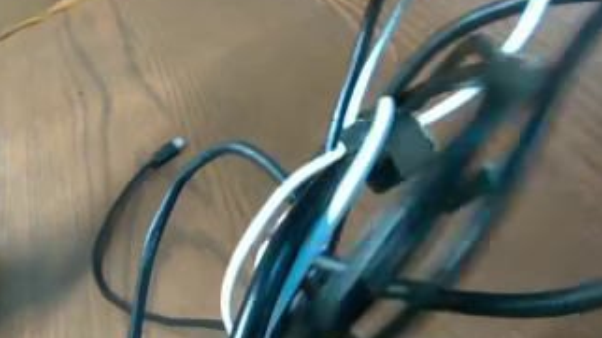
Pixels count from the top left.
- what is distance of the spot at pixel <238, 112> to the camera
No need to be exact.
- Close to 52cm.
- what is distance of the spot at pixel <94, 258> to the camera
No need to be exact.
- Close to 42cm.
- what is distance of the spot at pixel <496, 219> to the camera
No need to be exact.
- Close to 36cm.
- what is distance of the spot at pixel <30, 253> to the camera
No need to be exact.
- Close to 45cm.
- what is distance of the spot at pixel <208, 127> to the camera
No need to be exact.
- Close to 51cm.
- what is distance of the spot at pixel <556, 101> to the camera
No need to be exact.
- Close to 42cm.
